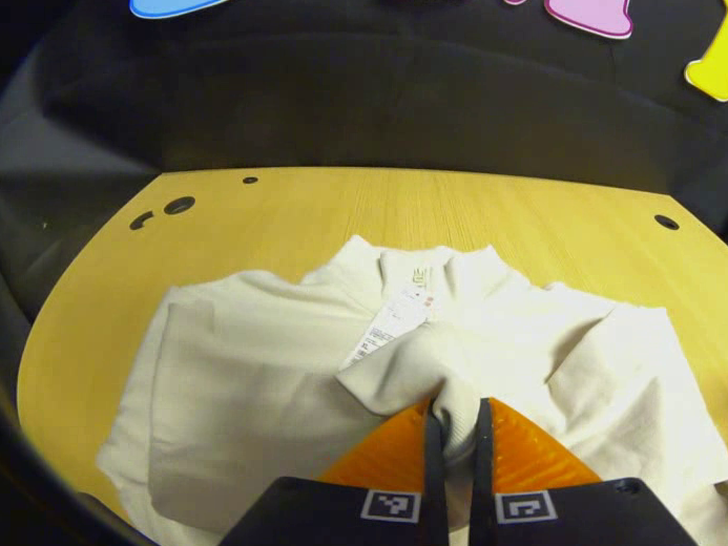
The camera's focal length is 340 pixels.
What's the z-distance of point [665, 82] from the camera?
Answer: 27.9 centimeters.
What's the z-distance of point [531, 463] from the camera?
Answer: 7.7 centimeters.
What's the z-distance of point [690, 125] from the camera?
Answer: 32.5 centimeters.
What's the z-distance of point [498, 88] from the camera?
Answer: 37.5 centimeters.
What's the z-distance of point [604, 226] from the camera?
Answer: 42.3 centimeters.
What's the z-distance of point [567, 410] from the camera?
Answer: 19.3 centimeters.
